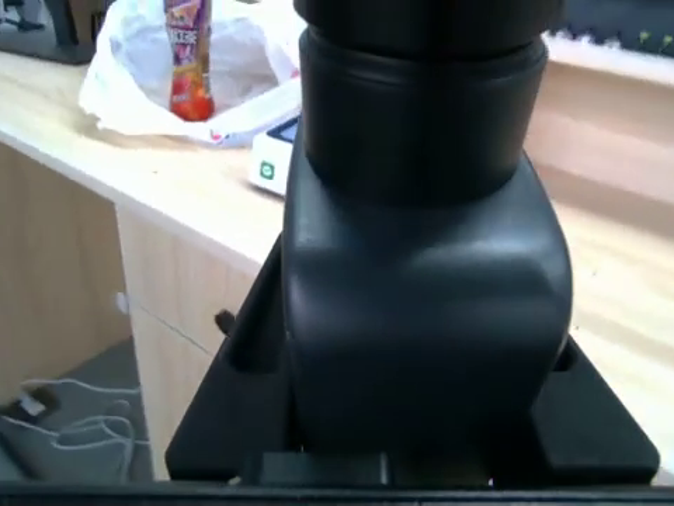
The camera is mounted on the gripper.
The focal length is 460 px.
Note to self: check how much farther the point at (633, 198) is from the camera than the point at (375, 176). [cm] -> 53.7 centimetres
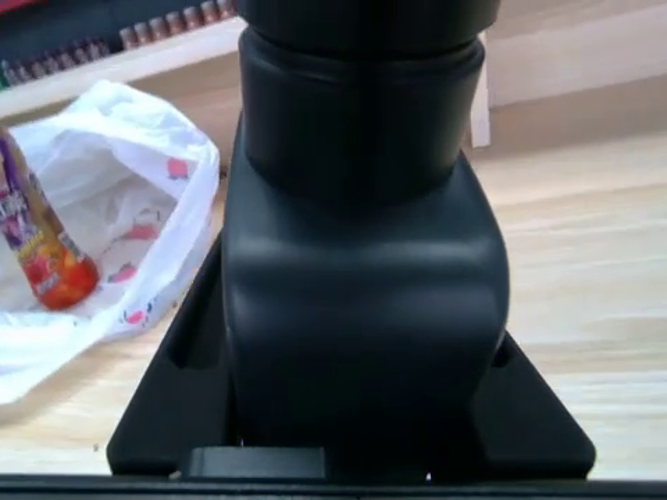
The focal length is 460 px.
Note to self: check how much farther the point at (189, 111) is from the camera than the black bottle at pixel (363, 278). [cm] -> 54.3 centimetres
